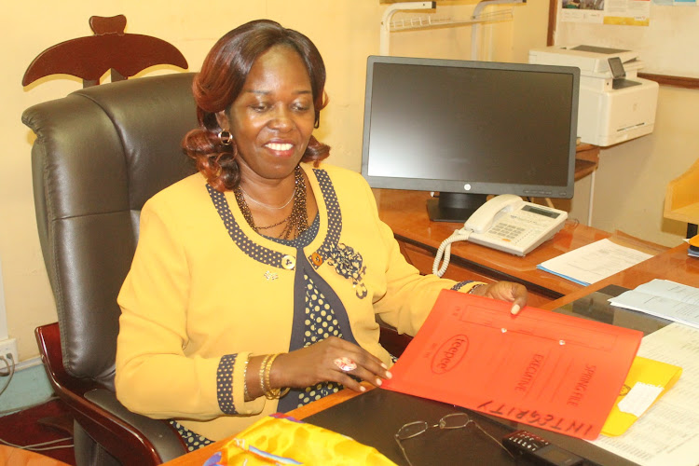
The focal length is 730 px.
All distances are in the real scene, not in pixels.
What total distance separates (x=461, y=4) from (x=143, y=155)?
7.07 feet

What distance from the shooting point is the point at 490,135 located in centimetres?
213

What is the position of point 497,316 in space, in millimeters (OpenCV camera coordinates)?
(258, 146, 1271)

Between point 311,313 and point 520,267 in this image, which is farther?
point 520,267

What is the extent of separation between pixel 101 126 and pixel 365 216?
0.56 meters

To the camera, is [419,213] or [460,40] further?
[460,40]

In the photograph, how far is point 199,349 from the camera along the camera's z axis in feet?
4.41

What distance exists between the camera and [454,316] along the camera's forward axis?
4.22 ft

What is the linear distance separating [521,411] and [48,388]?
6.18ft

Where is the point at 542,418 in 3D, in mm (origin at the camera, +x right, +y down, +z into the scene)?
(279, 267, 1047)

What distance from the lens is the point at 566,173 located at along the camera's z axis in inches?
83.5

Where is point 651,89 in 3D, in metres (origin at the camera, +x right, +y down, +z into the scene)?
(1.22, -0.58, 2.94)

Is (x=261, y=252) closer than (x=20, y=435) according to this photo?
Yes

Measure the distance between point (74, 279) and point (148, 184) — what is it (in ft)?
0.79

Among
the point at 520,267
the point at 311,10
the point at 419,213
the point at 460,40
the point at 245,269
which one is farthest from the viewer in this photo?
the point at 460,40

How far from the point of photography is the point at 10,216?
2152 millimetres

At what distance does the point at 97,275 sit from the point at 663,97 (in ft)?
8.72

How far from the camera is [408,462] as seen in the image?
3.16ft

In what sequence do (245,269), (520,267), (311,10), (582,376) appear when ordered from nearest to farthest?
(582,376), (245,269), (520,267), (311,10)

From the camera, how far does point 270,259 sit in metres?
1.36

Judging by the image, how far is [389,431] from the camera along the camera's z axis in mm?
1034

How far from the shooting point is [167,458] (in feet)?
3.93

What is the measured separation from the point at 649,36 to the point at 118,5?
2192mm
